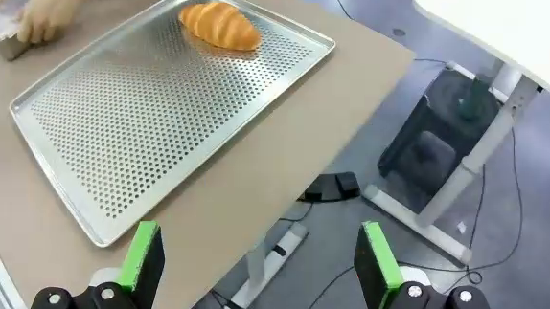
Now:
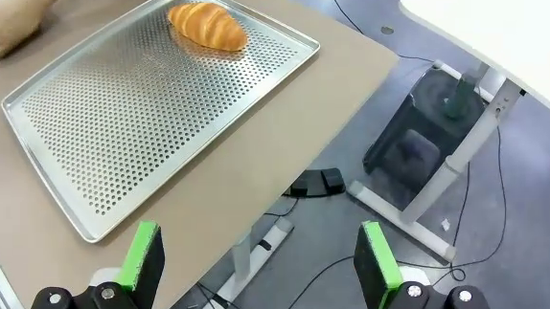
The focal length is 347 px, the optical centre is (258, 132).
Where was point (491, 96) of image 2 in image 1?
[505, 96]
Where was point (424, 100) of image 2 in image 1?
[439, 101]
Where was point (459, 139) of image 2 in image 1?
[475, 139]
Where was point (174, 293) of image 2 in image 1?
[188, 300]
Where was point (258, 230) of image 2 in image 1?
[272, 235]
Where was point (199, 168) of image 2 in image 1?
[214, 170]
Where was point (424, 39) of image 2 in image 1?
[436, 41]
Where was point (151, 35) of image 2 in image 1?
[163, 36]
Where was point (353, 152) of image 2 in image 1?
[367, 156]
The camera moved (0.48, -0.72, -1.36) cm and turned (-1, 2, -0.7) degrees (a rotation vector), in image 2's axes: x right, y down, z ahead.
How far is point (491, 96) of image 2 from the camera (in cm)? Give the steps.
Same point in image 1: (505, 96)
Lens distortion: too large to triangulate
Estimated depth ~ 158.6 cm
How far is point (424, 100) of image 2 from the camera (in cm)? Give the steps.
Same point in image 1: (439, 101)
Lens distortion: too large to triangulate
Estimated depth ~ 106.8 cm
